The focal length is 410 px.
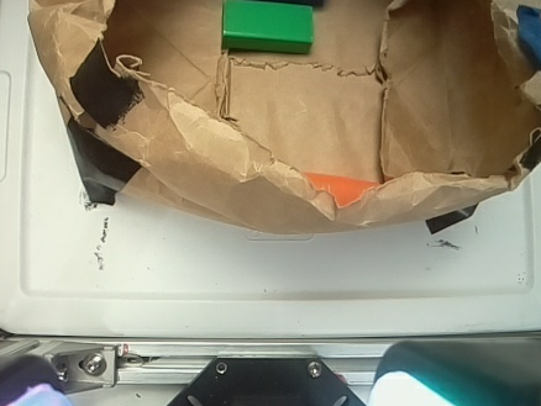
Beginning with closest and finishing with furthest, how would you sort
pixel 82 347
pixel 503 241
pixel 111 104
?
1. pixel 111 104
2. pixel 82 347
3. pixel 503 241

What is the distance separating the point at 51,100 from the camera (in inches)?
11.22

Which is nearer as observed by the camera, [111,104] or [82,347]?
[111,104]

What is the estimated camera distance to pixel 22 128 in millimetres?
279

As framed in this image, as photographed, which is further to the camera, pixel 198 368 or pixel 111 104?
pixel 198 368

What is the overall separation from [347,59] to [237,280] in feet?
0.580

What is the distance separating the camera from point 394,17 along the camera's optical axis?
315mm

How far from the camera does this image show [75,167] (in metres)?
0.279

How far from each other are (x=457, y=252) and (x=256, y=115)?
6.80 inches

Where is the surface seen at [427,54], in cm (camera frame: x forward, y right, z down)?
(31.2, 11.3, -10.6)

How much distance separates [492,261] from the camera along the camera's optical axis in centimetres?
30.6

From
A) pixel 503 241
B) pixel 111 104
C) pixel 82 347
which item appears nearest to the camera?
pixel 111 104

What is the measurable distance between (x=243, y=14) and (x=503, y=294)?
0.269 meters

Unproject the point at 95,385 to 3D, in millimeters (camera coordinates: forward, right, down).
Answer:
(256, -118, 125)

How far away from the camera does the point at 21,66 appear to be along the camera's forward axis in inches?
11.31

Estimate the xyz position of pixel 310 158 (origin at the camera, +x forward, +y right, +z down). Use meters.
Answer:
(0.294, 0.028, -0.031)

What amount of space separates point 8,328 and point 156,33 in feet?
0.784

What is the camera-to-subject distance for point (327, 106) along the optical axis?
0.989 ft

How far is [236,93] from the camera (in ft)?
0.965

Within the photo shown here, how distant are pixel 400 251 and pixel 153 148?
0.199 m

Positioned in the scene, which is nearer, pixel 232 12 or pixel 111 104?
pixel 111 104

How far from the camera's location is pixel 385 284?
293 millimetres

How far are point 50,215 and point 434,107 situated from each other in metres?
0.283
